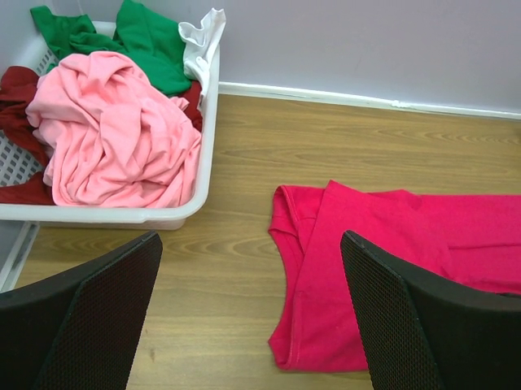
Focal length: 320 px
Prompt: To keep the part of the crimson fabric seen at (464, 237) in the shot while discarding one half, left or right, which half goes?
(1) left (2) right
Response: 1

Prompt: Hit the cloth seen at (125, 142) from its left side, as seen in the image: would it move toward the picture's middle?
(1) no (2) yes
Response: 2

